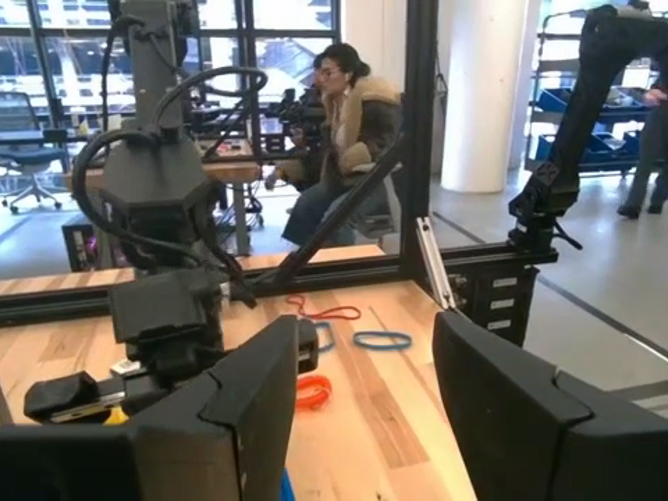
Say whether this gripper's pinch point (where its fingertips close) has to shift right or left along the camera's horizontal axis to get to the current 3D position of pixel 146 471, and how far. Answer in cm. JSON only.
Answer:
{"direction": "left", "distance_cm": 2.4}

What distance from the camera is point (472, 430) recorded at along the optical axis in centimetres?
8.5

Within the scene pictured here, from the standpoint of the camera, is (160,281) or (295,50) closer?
(160,281)

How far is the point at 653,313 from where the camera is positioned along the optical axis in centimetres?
237.4

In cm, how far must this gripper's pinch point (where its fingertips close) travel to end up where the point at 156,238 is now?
22.7

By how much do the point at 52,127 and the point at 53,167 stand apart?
0.354 metres

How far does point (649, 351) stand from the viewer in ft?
6.728

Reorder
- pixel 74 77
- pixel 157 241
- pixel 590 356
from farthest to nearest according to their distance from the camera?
pixel 74 77
pixel 590 356
pixel 157 241

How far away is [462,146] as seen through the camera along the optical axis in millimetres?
4103

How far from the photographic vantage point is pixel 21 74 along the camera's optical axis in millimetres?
3622

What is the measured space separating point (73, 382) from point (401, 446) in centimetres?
27.8

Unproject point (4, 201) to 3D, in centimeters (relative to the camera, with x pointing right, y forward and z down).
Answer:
(-291.3, 392.4, -43.7)

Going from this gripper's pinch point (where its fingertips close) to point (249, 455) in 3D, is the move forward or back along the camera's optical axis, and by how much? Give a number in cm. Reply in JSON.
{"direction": "back", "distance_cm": 4.6}

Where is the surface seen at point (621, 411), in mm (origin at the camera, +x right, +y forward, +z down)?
(40, 62, 22)

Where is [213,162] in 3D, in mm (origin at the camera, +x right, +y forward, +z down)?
(-531, 1984, -389)

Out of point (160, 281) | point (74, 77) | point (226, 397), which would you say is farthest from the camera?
point (74, 77)

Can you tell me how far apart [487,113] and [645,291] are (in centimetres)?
202.1

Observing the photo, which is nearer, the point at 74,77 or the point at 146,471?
the point at 146,471

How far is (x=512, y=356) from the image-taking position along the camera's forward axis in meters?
0.080

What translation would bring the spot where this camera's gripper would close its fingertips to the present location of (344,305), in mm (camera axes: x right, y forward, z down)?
(6, 564, 62)

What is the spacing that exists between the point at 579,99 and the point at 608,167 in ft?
15.620

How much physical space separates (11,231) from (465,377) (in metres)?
4.557

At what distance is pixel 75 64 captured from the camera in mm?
3654

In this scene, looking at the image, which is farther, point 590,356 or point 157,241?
point 590,356

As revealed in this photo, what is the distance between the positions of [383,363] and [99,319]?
41.3 centimetres

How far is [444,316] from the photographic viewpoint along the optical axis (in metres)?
0.104

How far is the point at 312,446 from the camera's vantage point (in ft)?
1.344
